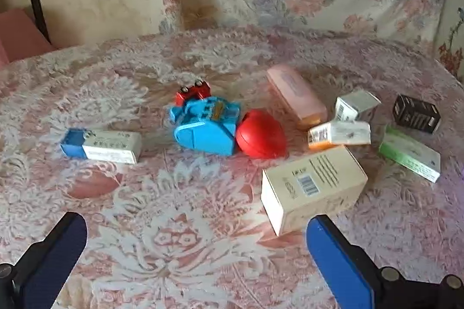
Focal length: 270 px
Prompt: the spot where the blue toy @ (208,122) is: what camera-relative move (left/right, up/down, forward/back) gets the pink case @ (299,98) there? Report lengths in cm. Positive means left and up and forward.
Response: [13, -4, -4]

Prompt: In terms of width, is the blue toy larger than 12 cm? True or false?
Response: false

